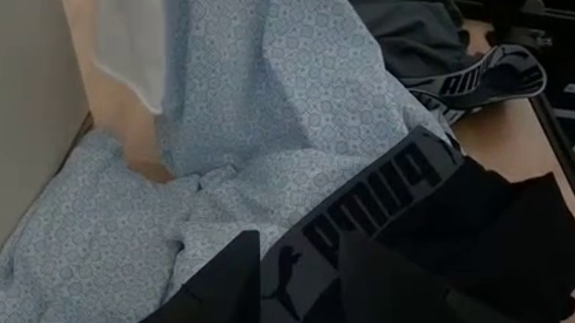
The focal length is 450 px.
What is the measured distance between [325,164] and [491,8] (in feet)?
1.451

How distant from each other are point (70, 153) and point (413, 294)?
29.1 centimetres

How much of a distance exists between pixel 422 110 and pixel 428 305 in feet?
0.686

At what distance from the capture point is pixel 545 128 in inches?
17.47

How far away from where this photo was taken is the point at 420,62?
43.4cm

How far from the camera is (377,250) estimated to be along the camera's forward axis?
93 mm

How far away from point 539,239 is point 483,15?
0.420 meters

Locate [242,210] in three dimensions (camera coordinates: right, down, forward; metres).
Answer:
(-0.025, 0.028, 0.247)

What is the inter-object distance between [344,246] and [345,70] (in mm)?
170

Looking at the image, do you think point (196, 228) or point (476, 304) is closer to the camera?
point (476, 304)

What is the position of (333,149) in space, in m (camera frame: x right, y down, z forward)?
(0.025, -0.007, 0.253)

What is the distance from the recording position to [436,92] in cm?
39.3

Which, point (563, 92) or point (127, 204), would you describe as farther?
point (563, 92)

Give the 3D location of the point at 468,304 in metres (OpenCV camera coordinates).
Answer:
(0.028, 0.022, 0.070)

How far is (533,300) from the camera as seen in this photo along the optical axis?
21.4cm

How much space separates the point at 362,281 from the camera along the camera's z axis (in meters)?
0.088

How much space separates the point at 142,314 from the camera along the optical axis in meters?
0.234

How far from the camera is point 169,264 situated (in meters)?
0.252

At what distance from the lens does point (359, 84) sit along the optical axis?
25.5 centimetres

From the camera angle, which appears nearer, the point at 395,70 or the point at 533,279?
the point at 533,279

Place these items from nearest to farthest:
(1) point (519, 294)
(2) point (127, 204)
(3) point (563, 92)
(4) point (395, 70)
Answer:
(1) point (519, 294) → (2) point (127, 204) → (4) point (395, 70) → (3) point (563, 92)

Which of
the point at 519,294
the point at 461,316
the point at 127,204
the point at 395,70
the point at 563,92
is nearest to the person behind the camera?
the point at 461,316
